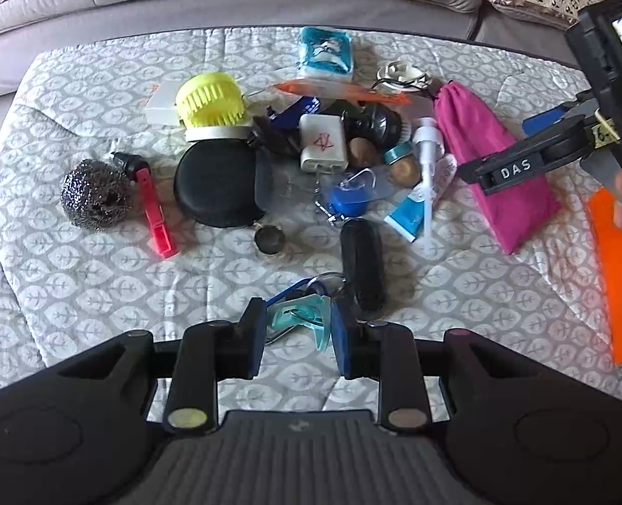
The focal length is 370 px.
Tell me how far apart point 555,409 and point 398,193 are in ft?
0.798

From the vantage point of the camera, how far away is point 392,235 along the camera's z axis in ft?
0.896

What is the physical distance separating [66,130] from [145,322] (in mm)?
194

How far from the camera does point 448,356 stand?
9.0cm

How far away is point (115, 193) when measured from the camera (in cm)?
22.6

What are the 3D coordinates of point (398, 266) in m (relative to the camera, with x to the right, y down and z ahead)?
(0.063, 0.010, 0.265)

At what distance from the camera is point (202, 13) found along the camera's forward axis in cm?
63.0

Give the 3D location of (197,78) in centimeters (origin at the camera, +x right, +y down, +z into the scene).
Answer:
(-8.4, -12.8, 24.8)

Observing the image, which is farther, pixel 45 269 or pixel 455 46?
pixel 455 46

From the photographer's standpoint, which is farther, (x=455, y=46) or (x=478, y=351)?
(x=455, y=46)

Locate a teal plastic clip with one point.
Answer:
(306,314)

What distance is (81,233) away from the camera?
239mm

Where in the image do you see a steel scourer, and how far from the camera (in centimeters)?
(95, 194), 21.2 centimeters

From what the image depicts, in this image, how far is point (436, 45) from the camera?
0.365m

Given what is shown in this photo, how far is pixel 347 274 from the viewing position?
0.250 metres

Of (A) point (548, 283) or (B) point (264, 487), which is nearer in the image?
(B) point (264, 487)

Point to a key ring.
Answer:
(314, 286)

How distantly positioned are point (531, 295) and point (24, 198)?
1.392 ft

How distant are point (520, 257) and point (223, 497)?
0.302 m

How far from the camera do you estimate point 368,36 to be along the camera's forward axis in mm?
356

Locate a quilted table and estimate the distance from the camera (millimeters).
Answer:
(88,279), 229 millimeters
